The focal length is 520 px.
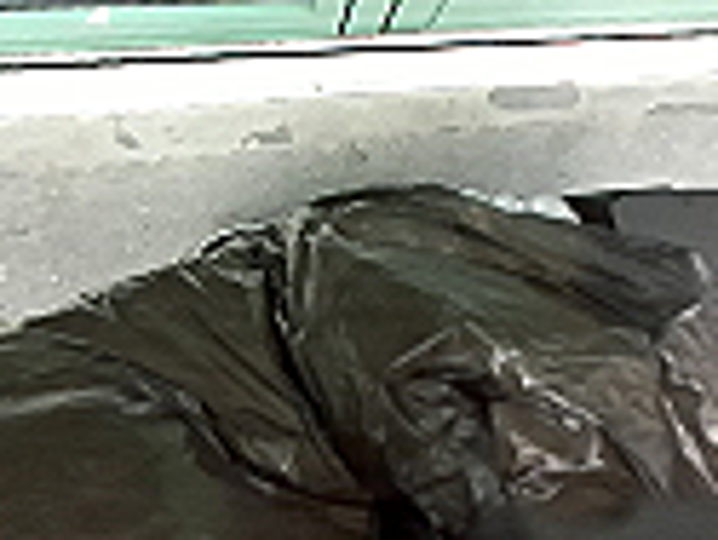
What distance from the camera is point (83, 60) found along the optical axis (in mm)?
684

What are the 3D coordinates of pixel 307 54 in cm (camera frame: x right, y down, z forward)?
(-7.6, -31.4, 75.7)

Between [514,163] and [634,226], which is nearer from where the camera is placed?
[634,226]

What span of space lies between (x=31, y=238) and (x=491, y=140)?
0.670 metres

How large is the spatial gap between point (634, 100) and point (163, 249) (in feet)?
2.604

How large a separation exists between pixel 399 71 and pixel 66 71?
46.6 centimetres

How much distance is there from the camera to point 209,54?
0.723m

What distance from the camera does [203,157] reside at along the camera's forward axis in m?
0.715

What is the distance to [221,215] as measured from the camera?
0.715 metres

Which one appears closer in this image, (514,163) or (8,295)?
(8,295)

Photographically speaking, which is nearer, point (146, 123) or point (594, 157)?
point (146, 123)

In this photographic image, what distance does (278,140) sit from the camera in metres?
0.740

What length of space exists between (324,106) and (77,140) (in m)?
0.341

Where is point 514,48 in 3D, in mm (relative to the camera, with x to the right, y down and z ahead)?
(246, -353, 841)

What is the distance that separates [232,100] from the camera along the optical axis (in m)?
0.729

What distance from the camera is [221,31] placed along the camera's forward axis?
727mm

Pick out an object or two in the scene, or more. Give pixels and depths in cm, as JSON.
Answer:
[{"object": "white strip", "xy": [215, 94], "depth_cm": 72.4}]

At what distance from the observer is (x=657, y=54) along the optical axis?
90.5 cm
